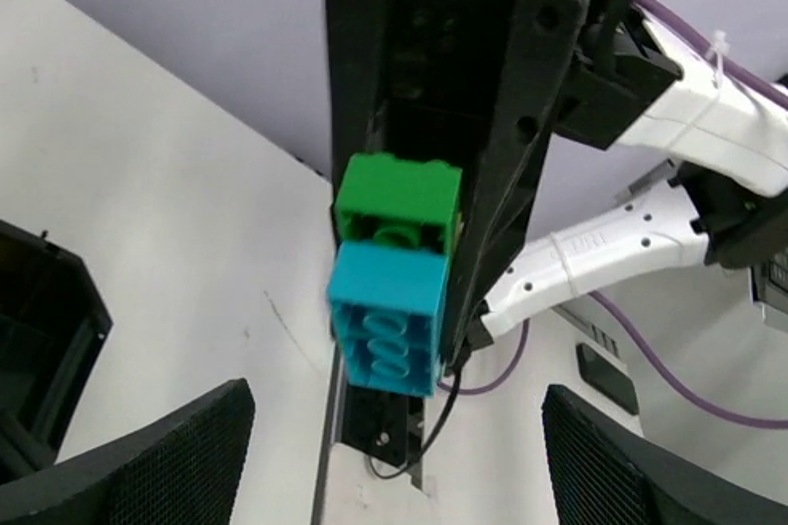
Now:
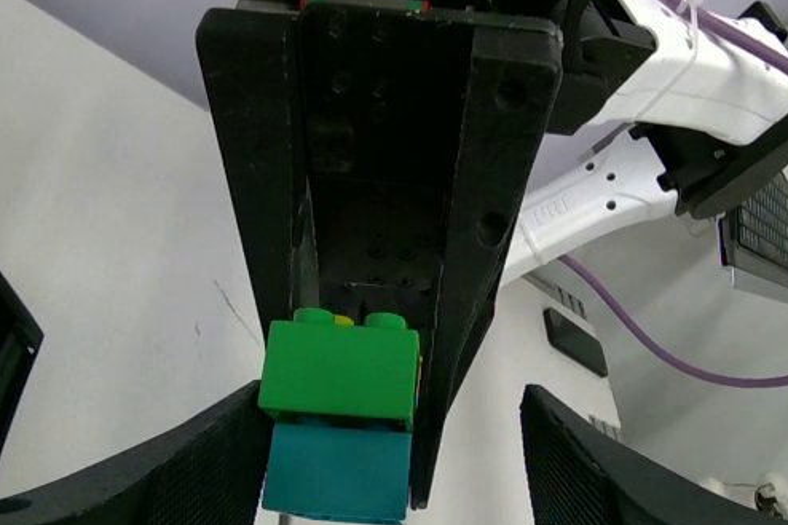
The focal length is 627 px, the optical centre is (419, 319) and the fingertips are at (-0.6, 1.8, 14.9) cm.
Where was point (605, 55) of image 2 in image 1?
[635, 72]
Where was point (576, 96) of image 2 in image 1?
[608, 101]
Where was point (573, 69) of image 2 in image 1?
[606, 75]
